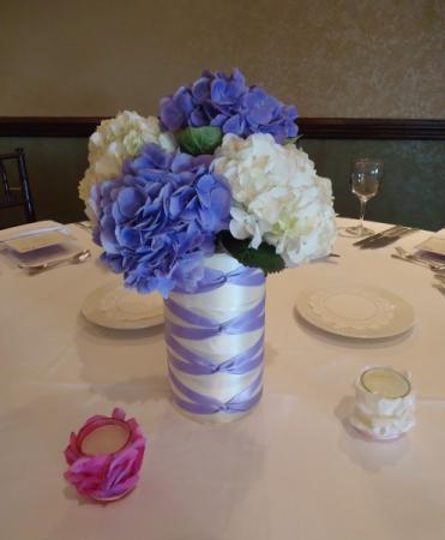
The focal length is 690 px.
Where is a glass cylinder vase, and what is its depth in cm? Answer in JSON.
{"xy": [217, 342], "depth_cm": 78.0}
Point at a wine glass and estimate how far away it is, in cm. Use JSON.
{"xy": [365, 189], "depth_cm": 149.8}
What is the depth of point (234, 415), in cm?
81.7
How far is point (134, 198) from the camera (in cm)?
68.1
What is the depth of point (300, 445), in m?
0.78
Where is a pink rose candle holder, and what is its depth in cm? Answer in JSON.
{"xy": [106, 456], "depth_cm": 69.8}
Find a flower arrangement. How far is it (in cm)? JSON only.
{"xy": [205, 187], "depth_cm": 67.4}
